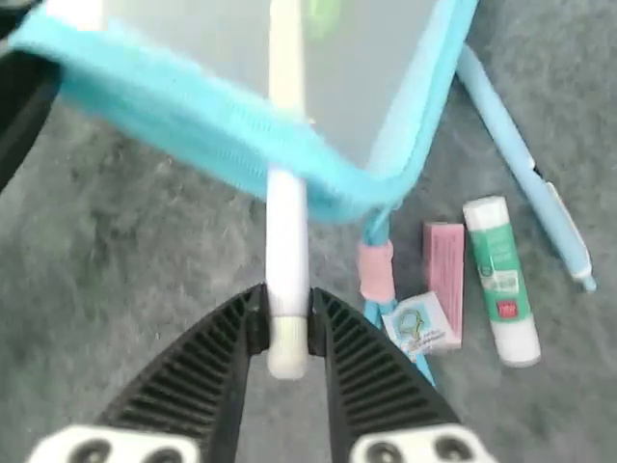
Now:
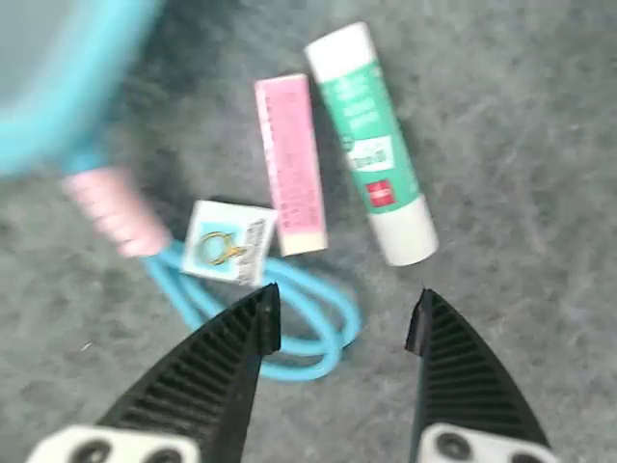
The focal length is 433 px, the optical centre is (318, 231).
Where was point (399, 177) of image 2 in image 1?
[521, 298]
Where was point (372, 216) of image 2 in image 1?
[497, 323]
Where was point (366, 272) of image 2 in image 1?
[478, 366]
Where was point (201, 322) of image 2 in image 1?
hidden
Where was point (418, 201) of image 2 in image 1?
[530, 317]
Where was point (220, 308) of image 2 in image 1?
hidden
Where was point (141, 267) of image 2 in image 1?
hidden
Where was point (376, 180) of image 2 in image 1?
[505, 298]
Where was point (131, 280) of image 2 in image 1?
hidden
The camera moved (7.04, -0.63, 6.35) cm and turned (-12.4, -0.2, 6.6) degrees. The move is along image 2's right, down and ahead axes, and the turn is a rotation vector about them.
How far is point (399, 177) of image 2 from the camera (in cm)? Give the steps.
Match in image 1: (521, 298)
Lens distortion: small
With the camera's turn undone = (521, 298) rotated by (12.4, 0.2, -6.6) degrees = (523, 180)
Shift in x = 523 - 399 = 124 px
Pixels from centre = 523 - 318 = 205 px
Depth = (focal length * move right - pixels from centre * move ahead) / shift = (433 * 7.04 - 205 * 6.35) / 124 = (3048.32 - 1301.75) / 124 = 1746.57 / 124 = 14.1 cm
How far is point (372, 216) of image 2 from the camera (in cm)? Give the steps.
Match in image 1: (497, 323)
Lens distortion: small
With the camera's turn undone = (497, 323) rotated by (12.4, 0.2, -6.6) degrees = (500, 207)
Shift in x = 500 - 372 = 128 px
Pixels from centre = 500 - 318 = 182 px
Depth = (focal length * move right - pixels from centre * move ahead) / shift = (433 * 7.04 - 182 * 6.35) / 128 = (3048.32 - 1155.7) / 128 = 1892.62 / 128 = 14.8 cm
